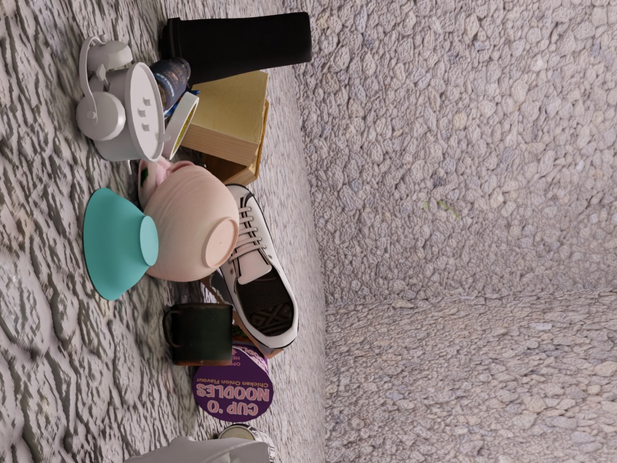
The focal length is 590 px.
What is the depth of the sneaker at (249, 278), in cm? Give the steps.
Edge pixels: (226, 185), (288, 345)
Physical size across the line of sight ~ 23.6 cm
Size in pixels = sqrt((288 - 226)**2 + (345 - 185)**2) = 172 px
Depth = focal length * physical size / size in pixels = 590 * 23.6 / 172 = 81.0 cm
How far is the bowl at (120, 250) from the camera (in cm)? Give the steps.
Edge pixels: (107, 188), (108, 300)
Physical size across the line of sight ~ 12.1 cm
Size in pixels = sqrt((108 - 107)**2 + (300 - 188)**2) = 112 px
Depth = focal length * physical size / size in pixels = 590 * 12.1 / 112 = 63.7 cm
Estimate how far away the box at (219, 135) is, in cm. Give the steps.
Edge pixels: (225, 77), (225, 184)
Physical size across the line of sight ~ 17.8 cm
Size in pixels = 184 - 77 = 107 px
Depth = focal length * physical size / size in pixels = 590 * 17.8 / 107 = 98.1 cm
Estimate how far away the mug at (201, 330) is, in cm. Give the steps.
Edge pixels: (163, 333), (232, 333)
Physical size across the line of sight ~ 9.3 cm
Size in pixels = 232 - 163 = 69 px
Depth = focal length * physical size / size in pixels = 590 * 9.3 / 69 = 79.5 cm
